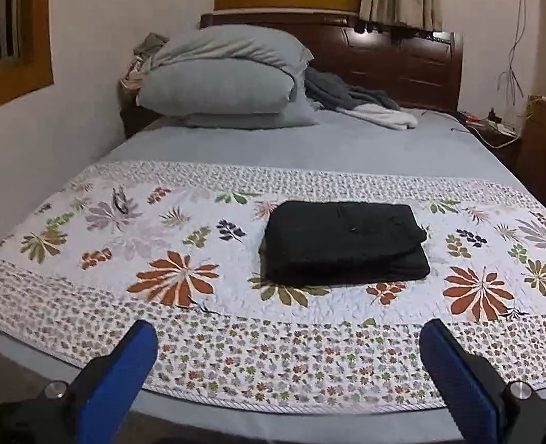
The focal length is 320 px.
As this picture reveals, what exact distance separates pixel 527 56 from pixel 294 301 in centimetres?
265.9

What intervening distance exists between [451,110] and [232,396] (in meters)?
2.200

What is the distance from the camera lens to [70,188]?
2.970 feet

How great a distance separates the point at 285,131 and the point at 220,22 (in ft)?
3.969

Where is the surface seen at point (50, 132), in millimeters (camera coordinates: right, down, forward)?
(-1167, -475, 1345)

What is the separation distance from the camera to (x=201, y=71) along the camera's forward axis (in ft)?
4.176

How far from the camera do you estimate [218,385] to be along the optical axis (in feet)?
1.341

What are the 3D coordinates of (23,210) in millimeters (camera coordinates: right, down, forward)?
(-1214, -69, 1212)

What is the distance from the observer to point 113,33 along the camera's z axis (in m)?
1.637

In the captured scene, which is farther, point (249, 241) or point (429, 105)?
point (429, 105)

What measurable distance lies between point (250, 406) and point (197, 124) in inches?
50.28

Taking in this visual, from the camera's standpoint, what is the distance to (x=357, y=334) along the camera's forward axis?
0.485 metres

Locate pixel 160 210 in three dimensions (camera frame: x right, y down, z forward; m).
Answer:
(-0.298, -0.033, 0.818)

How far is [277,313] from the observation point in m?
0.529

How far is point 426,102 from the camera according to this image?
6.219 ft

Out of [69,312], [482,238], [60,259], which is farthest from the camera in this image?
[482,238]

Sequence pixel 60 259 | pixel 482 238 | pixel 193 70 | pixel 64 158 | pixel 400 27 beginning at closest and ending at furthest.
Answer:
pixel 60 259
pixel 482 238
pixel 193 70
pixel 64 158
pixel 400 27

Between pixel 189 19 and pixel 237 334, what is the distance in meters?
2.255

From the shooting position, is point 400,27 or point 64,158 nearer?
point 64,158

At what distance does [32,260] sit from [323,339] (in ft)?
2.147

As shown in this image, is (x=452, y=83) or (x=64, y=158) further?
(x=452, y=83)

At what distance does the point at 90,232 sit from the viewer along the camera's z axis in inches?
27.70

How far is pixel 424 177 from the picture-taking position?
1.008m
